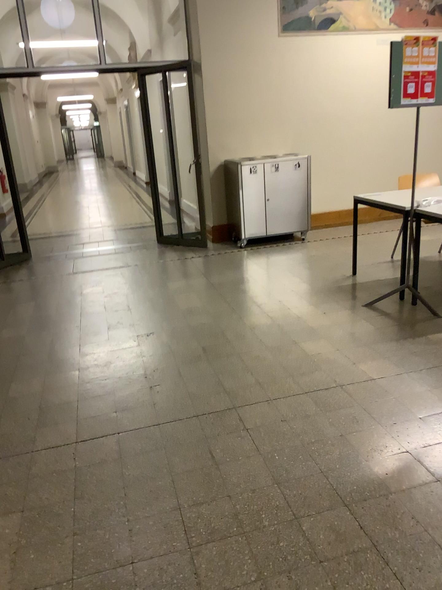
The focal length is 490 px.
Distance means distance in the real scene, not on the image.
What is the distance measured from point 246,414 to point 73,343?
5.12ft

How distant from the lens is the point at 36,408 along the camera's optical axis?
2686 mm

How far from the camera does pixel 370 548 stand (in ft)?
5.41

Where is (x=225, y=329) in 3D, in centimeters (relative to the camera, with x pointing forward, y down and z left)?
(352, 29, -4)

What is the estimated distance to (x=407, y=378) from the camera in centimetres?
268

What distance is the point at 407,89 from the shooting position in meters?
3.30

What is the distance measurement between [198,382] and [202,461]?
2.35ft

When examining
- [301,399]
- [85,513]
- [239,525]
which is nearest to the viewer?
[239,525]

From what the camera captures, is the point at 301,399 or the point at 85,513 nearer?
the point at 85,513

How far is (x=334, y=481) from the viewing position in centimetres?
196

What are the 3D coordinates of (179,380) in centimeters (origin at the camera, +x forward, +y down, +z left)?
(288, 54, 24)

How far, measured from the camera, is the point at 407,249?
141 inches

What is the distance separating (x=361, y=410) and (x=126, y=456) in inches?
45.1

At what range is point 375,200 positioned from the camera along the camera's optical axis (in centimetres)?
390

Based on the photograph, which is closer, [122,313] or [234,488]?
[234,488]

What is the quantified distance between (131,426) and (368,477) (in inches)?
45.2

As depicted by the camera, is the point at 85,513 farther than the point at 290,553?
Yes

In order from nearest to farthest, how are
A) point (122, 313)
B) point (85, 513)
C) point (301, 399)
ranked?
point (85, 513), point (301, 399), point (122, 313)

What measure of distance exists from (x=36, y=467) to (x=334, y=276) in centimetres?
309

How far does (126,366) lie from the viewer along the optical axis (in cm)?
308

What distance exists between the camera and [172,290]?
4441 millimetres

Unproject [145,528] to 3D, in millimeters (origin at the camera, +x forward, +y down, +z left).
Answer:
(1812, 883, 277)

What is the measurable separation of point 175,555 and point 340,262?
370 cm
